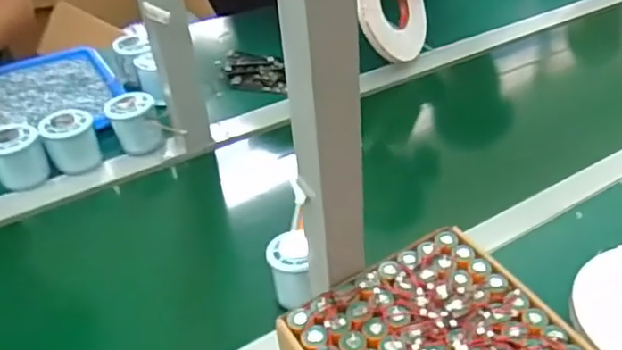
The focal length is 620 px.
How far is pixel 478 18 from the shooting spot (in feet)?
4.405

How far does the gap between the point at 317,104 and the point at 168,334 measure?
1222 mm

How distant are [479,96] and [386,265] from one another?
3.990 ft

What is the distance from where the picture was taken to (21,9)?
1.063 meters

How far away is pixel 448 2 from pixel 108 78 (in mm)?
748

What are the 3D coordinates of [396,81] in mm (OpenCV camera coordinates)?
(135, -143, 949)

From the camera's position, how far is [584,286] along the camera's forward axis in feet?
1.882

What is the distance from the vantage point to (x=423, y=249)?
0.555 metres

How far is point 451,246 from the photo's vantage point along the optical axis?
557mm

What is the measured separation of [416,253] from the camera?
1.808 ft

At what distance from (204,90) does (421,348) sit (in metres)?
0.570

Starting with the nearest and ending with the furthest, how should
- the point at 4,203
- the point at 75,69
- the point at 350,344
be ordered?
the point at 350,344
the point at 4,203
the point at 75,69

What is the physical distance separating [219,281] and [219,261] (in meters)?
0.052

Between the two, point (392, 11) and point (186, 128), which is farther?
point (392, 11)

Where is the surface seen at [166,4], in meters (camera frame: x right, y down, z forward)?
(-0.154, -0.186, 0.720)

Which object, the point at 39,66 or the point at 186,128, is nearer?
the point at 186,128

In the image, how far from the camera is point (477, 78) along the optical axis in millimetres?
1642

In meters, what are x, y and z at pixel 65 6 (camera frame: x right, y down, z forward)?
(-0.688, -0.479, 1.928)

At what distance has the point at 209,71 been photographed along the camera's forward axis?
0.940 metres

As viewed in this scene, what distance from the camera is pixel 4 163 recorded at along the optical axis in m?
0.764

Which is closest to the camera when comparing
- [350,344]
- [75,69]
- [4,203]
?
[350,344]

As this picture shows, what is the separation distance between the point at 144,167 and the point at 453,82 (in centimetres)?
102.3

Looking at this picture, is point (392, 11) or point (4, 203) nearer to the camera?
point (4, 203)
